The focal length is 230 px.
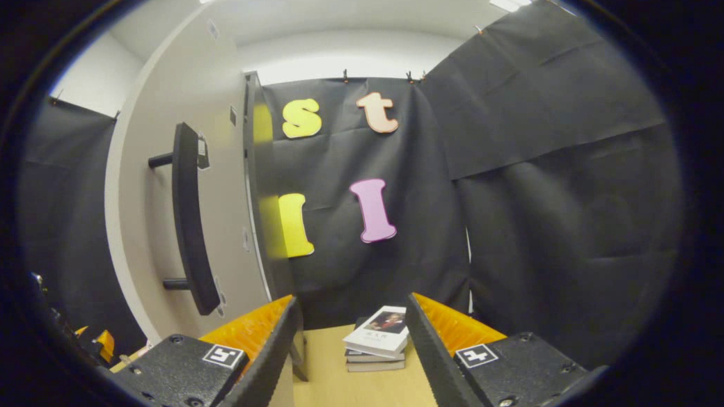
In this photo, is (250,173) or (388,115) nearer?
(250,173)

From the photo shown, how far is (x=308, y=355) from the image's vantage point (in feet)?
1.951

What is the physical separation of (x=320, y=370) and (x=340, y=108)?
49.14 inches

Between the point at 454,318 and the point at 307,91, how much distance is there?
1228 millimetres

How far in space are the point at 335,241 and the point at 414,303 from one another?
2.625ft

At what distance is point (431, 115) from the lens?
997 millimetres

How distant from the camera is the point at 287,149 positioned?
94.6 cm

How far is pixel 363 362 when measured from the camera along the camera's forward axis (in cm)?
51.3

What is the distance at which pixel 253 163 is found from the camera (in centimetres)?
43.5

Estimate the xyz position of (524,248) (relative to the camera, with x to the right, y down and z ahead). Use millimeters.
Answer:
(612, 182, 655)

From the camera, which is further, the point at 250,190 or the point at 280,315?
the point at 250,190

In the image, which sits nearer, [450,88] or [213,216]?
[213,216]

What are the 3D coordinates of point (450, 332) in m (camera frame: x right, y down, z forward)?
(0.047, 0.074, 0.090)

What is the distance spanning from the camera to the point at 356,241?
91.4cm

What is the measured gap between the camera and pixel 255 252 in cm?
42.4

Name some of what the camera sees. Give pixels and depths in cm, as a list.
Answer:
- cabinet door (216, 186): 27.8 cm

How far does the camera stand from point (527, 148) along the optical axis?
596 mm

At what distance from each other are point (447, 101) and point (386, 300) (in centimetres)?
107.9
